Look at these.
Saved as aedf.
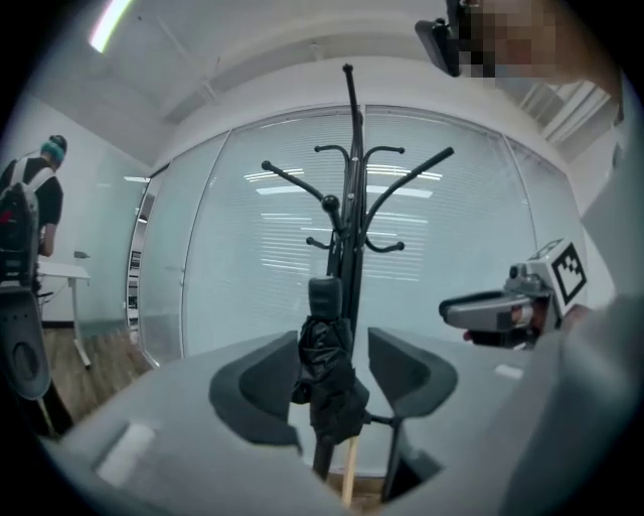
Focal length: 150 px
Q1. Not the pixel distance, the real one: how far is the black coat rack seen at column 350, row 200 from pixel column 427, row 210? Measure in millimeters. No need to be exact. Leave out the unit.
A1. 630

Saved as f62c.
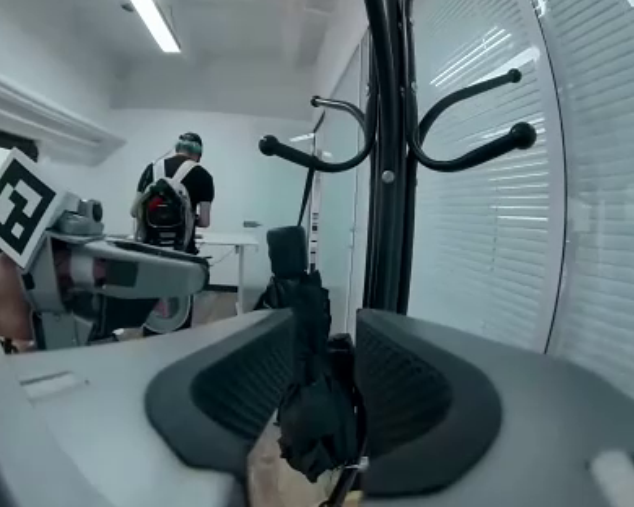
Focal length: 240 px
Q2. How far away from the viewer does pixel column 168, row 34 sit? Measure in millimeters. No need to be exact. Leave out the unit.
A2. 1686

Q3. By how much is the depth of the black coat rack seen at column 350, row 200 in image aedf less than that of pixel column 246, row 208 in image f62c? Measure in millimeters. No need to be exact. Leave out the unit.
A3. 3133

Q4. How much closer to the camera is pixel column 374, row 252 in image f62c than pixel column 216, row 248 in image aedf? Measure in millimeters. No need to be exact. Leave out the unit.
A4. 589

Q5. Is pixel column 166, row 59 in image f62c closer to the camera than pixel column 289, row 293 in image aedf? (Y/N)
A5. N

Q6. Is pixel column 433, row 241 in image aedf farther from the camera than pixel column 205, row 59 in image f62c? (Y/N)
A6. N

